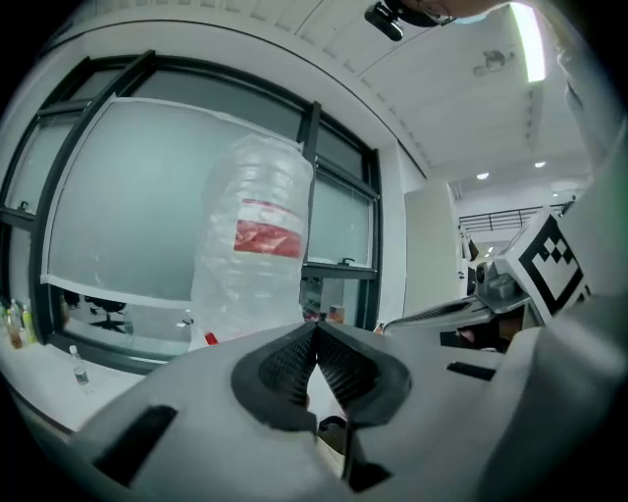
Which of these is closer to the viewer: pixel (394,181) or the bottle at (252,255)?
bottle at (252,255)
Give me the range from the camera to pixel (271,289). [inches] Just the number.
10
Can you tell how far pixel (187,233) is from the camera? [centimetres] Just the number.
61
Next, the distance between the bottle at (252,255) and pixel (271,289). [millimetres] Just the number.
73
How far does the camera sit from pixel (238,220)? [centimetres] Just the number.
24
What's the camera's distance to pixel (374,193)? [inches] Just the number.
54
